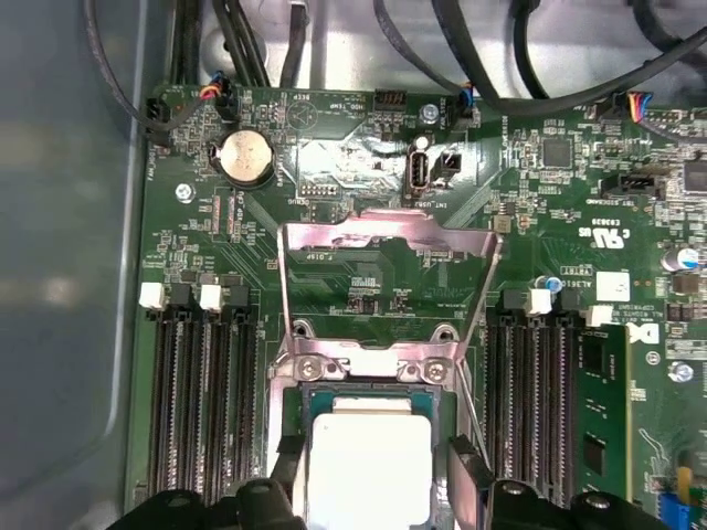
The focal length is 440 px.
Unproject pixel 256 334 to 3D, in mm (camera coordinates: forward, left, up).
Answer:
(166, 36, -24)

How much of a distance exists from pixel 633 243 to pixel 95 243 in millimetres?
199

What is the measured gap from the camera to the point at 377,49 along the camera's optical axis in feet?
0.624

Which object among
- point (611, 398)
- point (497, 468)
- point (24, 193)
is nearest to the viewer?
point (24, 193)

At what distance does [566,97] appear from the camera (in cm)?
16.9

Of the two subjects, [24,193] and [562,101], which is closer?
[24,193]

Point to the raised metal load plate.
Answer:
(387,236)

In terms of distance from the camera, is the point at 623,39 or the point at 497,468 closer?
the point at 497,468

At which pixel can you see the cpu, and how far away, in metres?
(368, 469), 0.153 metres

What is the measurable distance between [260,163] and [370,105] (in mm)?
50

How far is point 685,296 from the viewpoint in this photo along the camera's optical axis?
172 mm

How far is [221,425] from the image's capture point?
0.162 meters

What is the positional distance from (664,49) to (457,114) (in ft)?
0.283

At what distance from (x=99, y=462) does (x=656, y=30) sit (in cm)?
25.8

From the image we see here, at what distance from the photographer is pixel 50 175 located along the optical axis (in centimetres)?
12.0

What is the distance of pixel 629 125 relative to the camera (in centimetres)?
17.6

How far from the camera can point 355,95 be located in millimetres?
175

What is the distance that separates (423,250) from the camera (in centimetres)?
17.1

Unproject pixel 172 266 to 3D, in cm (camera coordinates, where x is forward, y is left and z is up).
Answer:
(16.8, 6.8, 0.1)
